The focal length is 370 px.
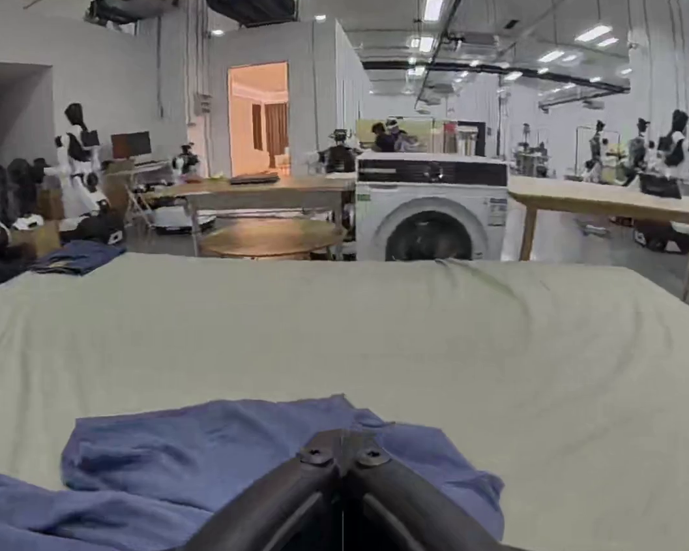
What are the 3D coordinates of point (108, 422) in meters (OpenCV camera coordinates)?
(-0.299, 0.187, 0.386)

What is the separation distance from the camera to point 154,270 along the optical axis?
989 mm

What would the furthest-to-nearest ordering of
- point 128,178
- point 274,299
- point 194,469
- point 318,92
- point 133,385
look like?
point 318,92
point 128,178
point 274,299
point 133,385
point 194,469

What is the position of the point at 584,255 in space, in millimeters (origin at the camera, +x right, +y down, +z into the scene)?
(2337, -189, 3126)

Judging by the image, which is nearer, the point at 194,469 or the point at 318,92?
the point at 194,469

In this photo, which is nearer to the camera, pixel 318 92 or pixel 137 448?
pixel 137 448

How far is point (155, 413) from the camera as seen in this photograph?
416 mm

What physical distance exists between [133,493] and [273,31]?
22.284ft

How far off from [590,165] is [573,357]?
6.392 m

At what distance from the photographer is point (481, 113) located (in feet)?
23.752

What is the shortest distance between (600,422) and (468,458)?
0.653 ft

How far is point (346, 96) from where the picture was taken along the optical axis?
21.235ft

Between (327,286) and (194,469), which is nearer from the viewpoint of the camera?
(194,469)

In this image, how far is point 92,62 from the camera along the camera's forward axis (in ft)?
13.014

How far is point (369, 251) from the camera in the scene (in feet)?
4.778

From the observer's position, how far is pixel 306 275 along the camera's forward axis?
0.953 metres

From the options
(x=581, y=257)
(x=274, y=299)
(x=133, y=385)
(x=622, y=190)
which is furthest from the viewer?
(x=581, y=257)

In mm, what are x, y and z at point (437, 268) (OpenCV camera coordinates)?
(252, -19, 981)

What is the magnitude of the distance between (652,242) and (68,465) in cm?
455.5

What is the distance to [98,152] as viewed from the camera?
3.313m

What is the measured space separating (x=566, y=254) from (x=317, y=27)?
205.92 inches

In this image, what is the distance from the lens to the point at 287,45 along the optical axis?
5.464m

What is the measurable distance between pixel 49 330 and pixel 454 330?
0.815m
